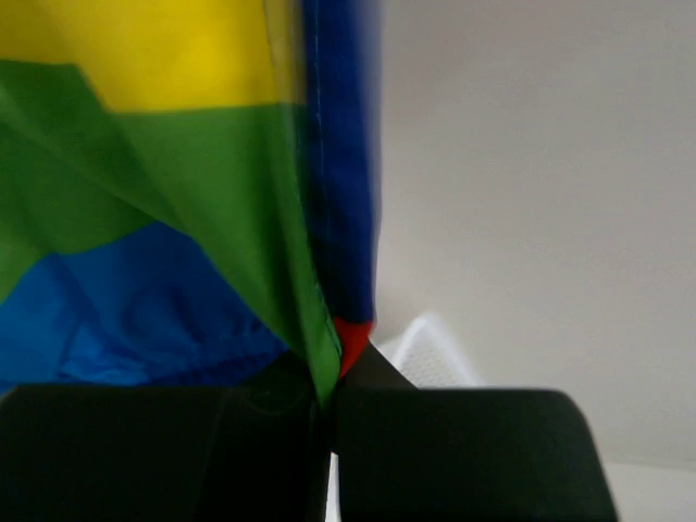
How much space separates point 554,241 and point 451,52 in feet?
0.640

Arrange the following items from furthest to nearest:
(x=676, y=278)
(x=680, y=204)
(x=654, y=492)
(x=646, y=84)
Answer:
1. (x=654, y=492)
2. (x=676, y=278)
3. (x=680, y=204)
4. (x=646, y=84)

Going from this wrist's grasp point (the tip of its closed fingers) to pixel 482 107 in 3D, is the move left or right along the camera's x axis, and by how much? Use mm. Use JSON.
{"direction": "right", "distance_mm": 110}

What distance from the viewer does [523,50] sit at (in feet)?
1.032

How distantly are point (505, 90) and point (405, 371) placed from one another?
384 millimetres

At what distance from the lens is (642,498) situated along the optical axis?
19.84 inches

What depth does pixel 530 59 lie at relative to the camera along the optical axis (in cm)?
31.6

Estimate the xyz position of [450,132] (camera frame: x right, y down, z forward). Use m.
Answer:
(0.083, -0.112, 0.380)

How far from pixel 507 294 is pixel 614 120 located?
20.8 centimetres

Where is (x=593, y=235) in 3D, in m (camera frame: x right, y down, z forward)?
(0.211, -0.020, 0.379)

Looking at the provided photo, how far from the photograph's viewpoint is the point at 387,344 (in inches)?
20.69

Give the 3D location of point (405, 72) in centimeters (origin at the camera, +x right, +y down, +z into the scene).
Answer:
(4.1, -16.0, 36.5)

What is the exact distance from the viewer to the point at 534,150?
357 millimetres

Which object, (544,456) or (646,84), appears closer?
(544,456)

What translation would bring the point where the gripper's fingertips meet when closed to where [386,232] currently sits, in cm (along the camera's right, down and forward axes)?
(3.9, -4.8, 33.8)

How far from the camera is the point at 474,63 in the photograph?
1.101ft

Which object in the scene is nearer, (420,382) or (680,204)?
(680,204)

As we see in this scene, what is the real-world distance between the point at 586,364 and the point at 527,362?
0.212 ft

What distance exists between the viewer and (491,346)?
525mm

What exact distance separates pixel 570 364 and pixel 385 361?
0.470 meters

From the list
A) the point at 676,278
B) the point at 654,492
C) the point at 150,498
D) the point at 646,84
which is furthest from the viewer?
the point at 654,492

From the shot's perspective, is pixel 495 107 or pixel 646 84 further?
pixel 495 107

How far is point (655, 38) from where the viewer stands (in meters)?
0.277

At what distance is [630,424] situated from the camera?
0.500 metres

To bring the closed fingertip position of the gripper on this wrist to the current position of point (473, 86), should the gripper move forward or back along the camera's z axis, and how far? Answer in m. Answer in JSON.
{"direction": "forward", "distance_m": 0.198}

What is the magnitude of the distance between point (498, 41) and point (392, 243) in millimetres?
238

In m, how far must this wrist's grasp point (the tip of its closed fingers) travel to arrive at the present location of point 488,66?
0.272
